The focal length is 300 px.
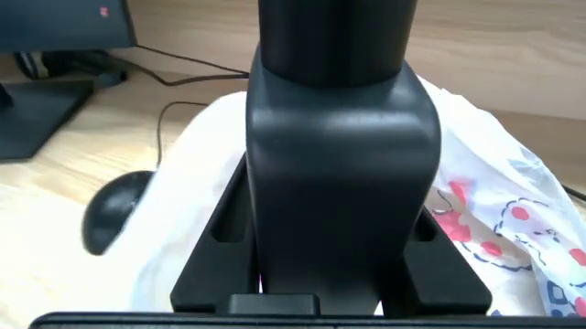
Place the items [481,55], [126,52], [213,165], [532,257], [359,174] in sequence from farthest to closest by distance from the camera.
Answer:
[126,52]
[481,55]
[532,257]
[213,165]
[359,174]

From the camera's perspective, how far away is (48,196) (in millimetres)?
318

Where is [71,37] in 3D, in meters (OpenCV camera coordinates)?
(-0.248, -0.145, 0.336)

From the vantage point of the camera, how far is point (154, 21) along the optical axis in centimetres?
45.6

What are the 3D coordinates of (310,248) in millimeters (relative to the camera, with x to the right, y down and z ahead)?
(4, 19, 70)

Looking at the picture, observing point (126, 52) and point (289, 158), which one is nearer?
point (289, 158)

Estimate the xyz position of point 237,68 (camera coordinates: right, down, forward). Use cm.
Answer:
(-8.6, -15.3, 47.7)

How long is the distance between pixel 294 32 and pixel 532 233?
0.264 m

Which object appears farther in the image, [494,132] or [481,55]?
[481,55]

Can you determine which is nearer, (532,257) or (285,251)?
(285,251)

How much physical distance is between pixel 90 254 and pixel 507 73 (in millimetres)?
508

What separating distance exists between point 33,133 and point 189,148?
36.3 centimetres

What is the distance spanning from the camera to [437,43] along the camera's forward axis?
379 millimetres

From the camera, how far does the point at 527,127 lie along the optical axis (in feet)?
1.247

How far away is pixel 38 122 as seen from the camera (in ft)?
1.305

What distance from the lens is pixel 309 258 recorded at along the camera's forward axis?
73 mm

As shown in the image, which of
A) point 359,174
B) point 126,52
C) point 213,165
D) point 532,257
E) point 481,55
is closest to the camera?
point 359,174

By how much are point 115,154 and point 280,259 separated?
36.2 centimetres

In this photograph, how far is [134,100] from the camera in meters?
0.454

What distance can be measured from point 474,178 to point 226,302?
0.842 feet

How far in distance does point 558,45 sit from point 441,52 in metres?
0.123

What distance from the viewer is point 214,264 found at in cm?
7.4

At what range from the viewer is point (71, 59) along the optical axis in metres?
0.507
